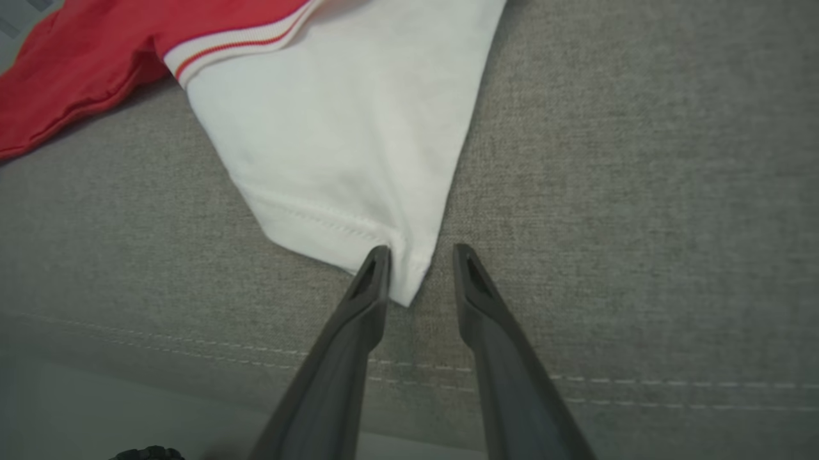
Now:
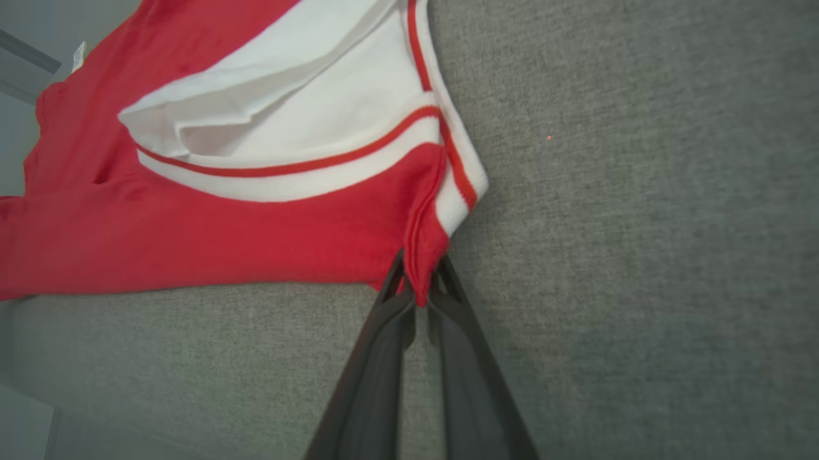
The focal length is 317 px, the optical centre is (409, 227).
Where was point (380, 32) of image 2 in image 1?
out of view
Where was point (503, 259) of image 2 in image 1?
[630, 78]
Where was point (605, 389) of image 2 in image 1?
[737, 191]
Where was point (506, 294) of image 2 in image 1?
[633, 108]
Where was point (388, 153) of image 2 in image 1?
out of view
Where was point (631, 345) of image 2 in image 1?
[761, 144]
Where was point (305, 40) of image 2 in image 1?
out of view
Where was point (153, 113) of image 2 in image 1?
out of view
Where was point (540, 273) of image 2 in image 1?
[669, 88]
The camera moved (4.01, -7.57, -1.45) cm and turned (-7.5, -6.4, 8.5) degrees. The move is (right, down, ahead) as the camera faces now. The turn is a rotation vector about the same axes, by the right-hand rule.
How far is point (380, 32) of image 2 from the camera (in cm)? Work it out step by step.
In image 1: out of view, so can't triangulate
Estimated depth ≈ 11.7 cm
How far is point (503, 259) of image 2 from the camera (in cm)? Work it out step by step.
In image 1: (630, 78)
Lens distortion: small
With the camera's turn undone = (630, 78) rotated by (7.5, 6.4, -8.5) degrees = (677, -34)
Shift in y = -34 - 259 = -293 px
Pixels from centre = -34 - 227 = -261 px
Depth = (focal length × move down - pixels from centre × move ahead) / shift = (317 × (-7.57) - (-261) × (-1.45)) / (-293) = (-2399.69 - 378.45) / (-293) = -2778.14 / (-293) = 9.5 cm
